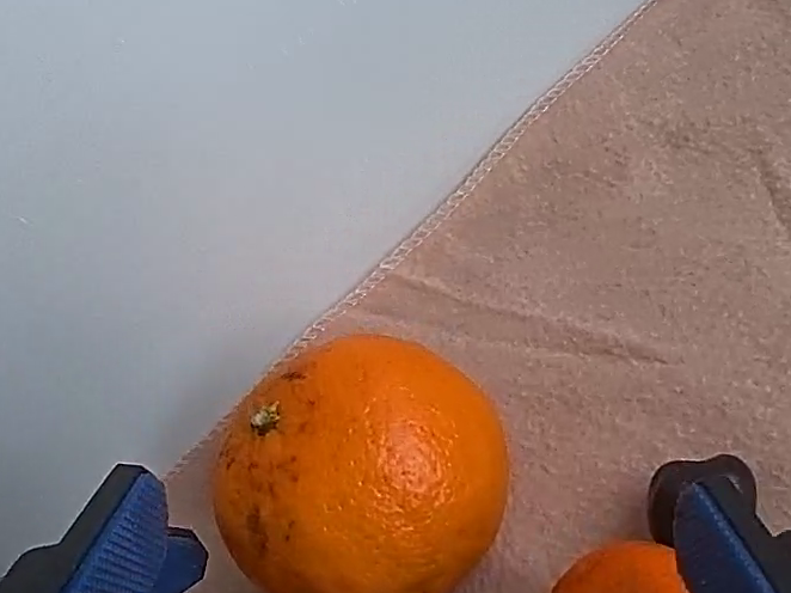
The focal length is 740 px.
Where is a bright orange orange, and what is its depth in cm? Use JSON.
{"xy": [359, 490], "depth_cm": 14.9}
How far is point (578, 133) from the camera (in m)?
0.221
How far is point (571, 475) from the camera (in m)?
0.175
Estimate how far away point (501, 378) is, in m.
0.198
